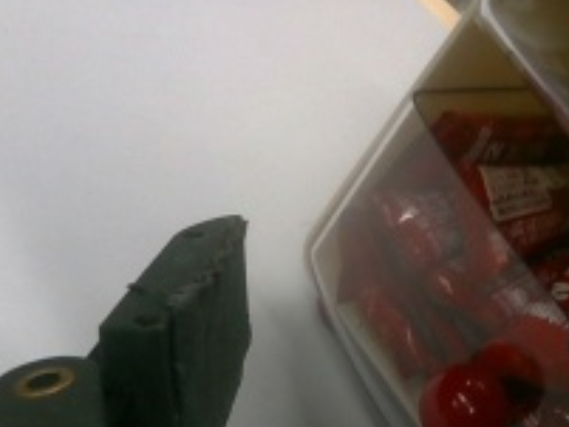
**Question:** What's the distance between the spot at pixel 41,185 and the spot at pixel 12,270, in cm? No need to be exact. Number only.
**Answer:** 3

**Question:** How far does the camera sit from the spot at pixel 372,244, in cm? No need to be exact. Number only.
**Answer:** 15

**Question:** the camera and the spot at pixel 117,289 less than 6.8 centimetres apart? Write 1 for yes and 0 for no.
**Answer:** 0

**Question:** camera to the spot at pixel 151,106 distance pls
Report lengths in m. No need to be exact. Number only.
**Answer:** 0.22

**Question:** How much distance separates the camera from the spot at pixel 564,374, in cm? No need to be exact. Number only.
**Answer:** 12

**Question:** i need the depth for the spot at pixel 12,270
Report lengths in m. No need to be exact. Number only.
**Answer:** 0.16

